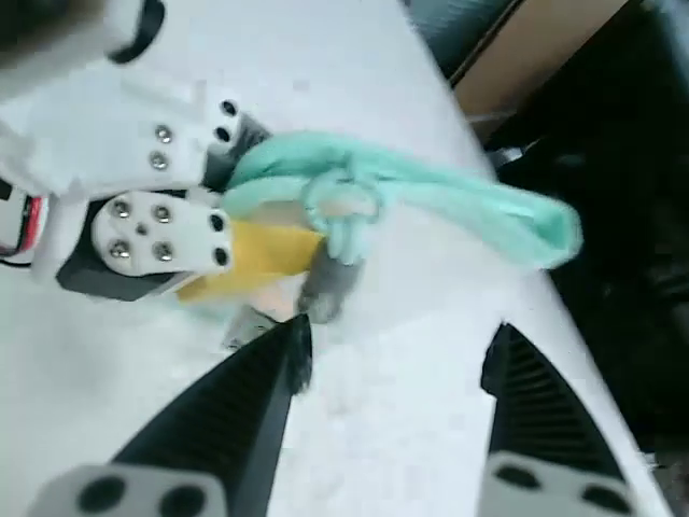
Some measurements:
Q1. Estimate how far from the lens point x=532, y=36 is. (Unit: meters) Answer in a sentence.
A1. Along the camera's viewing axis, point x=532, y=36 is 1.010 meters out.

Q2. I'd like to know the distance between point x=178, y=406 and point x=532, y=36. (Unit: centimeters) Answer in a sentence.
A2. Taking depth into account, point x=178, y=406 and point x=532, y=36 are 111.3 centimeters apart.

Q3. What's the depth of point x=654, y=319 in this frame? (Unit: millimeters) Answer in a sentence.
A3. From where the picture was taken, point x=654, y=319 is about 592 millimeters away.

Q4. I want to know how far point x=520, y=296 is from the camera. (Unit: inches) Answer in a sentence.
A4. Measured from the camera, point x=520, y=296 is 18.1 inches away.

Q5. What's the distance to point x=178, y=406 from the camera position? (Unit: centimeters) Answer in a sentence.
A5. The depth of point x=178, y=406 is 9.5 centimeters.

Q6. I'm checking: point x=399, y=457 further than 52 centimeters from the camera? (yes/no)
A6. No

